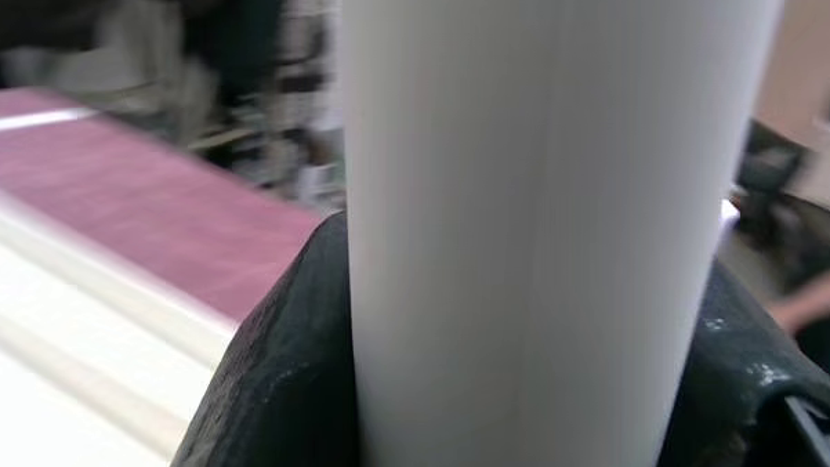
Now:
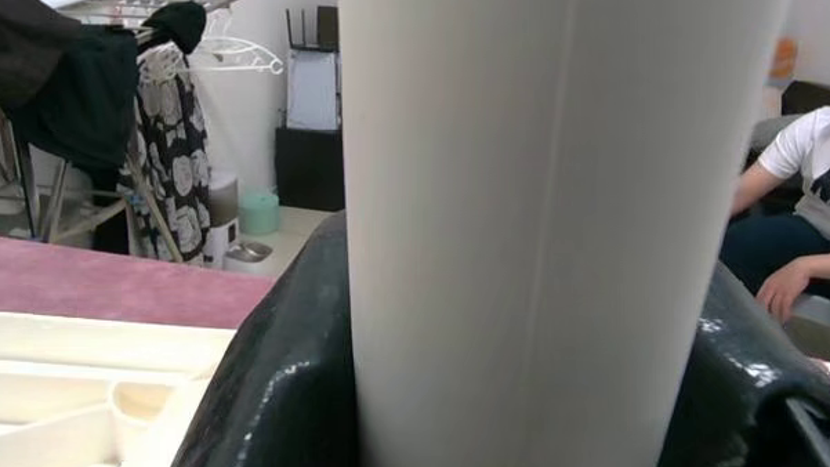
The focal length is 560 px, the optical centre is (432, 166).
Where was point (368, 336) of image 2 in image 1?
moved
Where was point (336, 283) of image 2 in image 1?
on the gripper
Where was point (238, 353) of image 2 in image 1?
on the gripper
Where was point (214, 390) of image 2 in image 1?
on the gripper
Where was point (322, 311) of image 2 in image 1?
on the gripper
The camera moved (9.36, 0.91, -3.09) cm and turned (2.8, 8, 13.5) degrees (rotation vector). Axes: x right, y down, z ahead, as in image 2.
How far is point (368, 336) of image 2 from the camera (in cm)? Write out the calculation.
Same point in image 1: it moved, so can't triangulate
Depth ≈ 6.0 cm
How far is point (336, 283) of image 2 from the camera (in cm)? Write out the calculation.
Same point in image 1: it moves with the camera, so can't triangulate
Depth ≈ 6.5 cm
